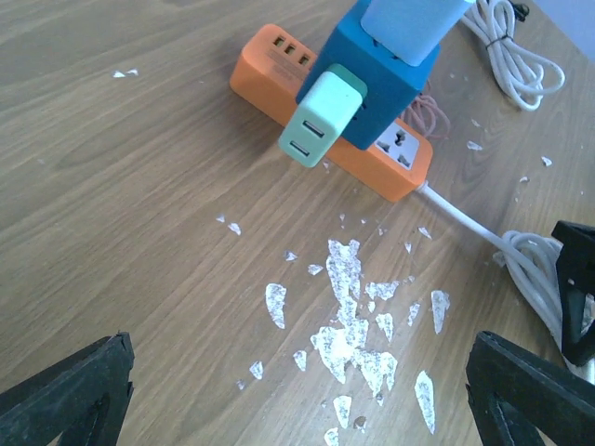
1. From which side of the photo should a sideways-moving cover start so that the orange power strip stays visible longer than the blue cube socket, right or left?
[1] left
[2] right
2
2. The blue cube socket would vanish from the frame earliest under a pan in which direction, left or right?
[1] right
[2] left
2
